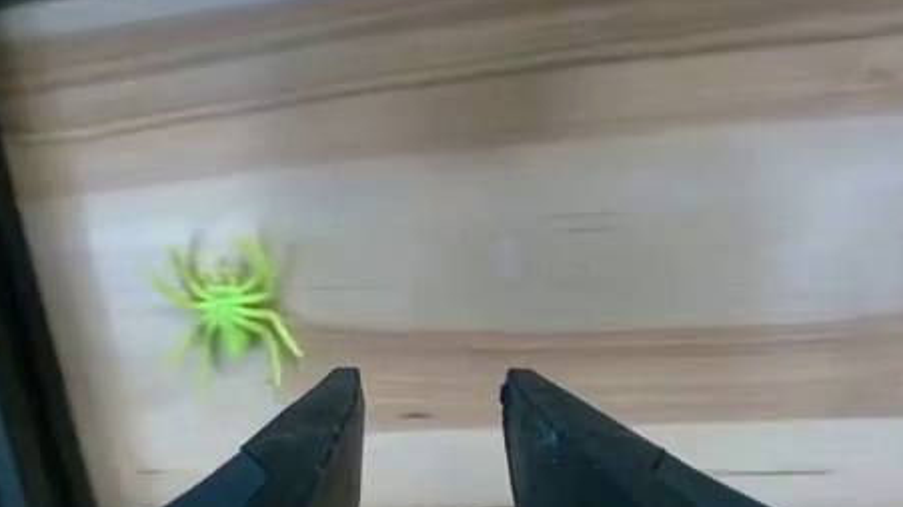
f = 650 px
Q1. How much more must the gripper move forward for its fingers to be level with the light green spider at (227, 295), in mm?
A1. ~29 millimetres.

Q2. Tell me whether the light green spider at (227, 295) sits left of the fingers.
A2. Yes.

